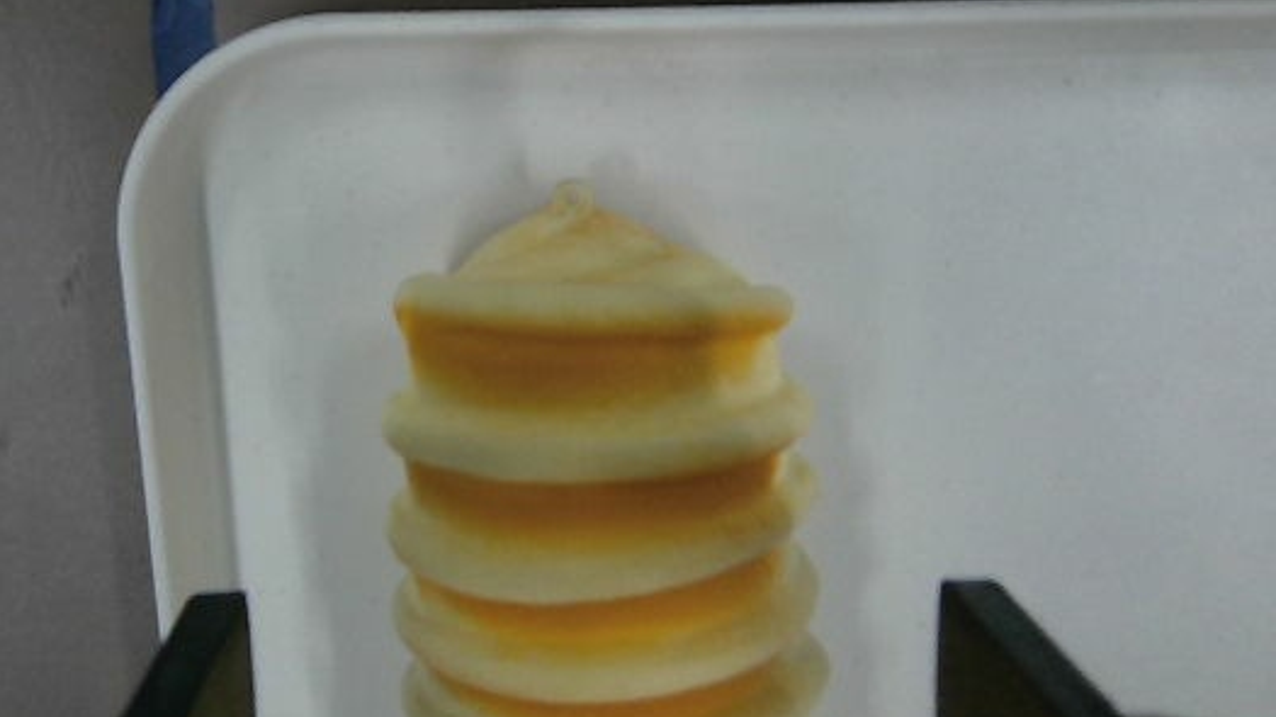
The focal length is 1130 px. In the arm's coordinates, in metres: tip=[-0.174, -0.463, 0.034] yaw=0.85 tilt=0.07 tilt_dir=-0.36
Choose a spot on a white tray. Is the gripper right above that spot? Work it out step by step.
White tray: at (1009, 202)
Spot straight below the gripper: (586, 611)
Gap right in the image ≈ 0.072 m
Gap up in the image ≈ 0.051 m
Image right, in the arm's axes = (cos(yaw), sin(yaw)) = (cos(0.85), sin(0.85)) = (0.660, 0.751)
Image up, in the arm's axes = (-sin(yaw), cos(yaw)) = (-0.751, 0.660)
Move = gap right · image right + gap up · image up = 0.072 · (0.660, 0.751) + 0.051 · (-0.751, 0.660) = (0.009, 0.088) m
Target = tip + move = (-0.174, -0.463) + (0.009, 0.088) = (-0.165, -0.375) m
Length of the move = √(0.009² + 0.088²) = 0.088 m
Lined up (within 0.02 m)? 0.088 ≥ 0.02, so no
